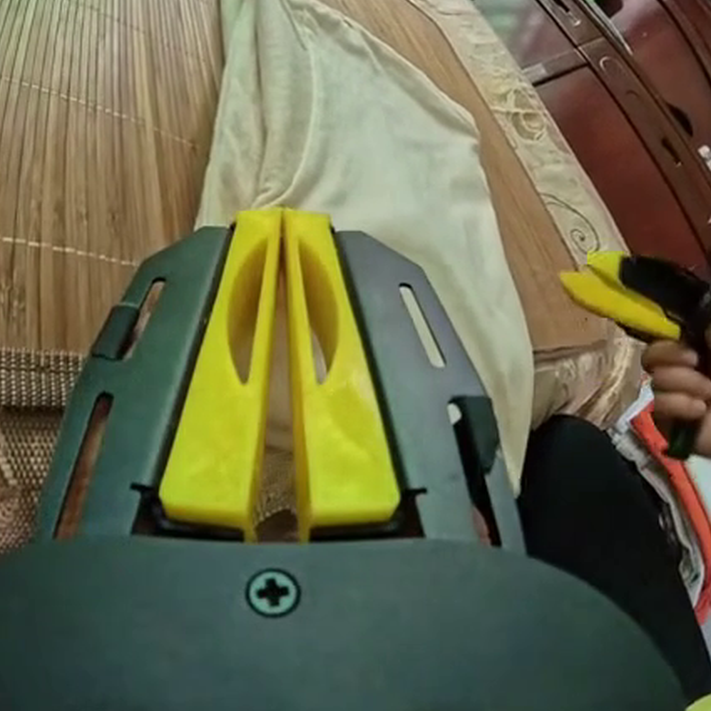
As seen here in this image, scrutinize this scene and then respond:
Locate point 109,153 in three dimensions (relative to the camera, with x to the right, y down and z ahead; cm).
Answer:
(-13.2, -10.4, 21.3)

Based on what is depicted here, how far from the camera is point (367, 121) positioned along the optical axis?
39.3 centimetres

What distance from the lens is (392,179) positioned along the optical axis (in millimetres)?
374

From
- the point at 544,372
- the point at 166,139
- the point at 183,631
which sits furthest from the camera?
the point at 544,372

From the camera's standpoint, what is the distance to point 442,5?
4.355 feet

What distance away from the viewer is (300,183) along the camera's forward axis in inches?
10.99

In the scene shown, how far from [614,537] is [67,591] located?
0.669m

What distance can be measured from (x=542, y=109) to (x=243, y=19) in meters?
1.258

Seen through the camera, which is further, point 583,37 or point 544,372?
point 583,37

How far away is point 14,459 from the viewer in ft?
0.485

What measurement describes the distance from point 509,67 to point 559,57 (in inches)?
9.02

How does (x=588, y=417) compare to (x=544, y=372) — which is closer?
(x=544, y=372)

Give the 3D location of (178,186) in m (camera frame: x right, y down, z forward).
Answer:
(-0.101, -0.094, 0.244)

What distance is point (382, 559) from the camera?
6.0 centimetres

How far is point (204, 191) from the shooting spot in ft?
0.773

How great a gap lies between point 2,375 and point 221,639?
14.8 centimetres

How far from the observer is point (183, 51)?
28.7 centimetres

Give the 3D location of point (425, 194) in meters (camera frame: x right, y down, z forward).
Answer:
(0.070, -0.148, 0.428)

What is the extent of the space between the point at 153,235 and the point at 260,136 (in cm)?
10.8

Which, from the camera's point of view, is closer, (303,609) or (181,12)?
(303,609)

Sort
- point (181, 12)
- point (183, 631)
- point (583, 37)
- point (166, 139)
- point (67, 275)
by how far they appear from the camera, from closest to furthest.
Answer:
point (183, 631) < point (67, 275) < point (166, 139) < point (181, 12) < point (583, 37)

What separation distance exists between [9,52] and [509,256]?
0.660m

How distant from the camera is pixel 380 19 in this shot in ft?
2.469
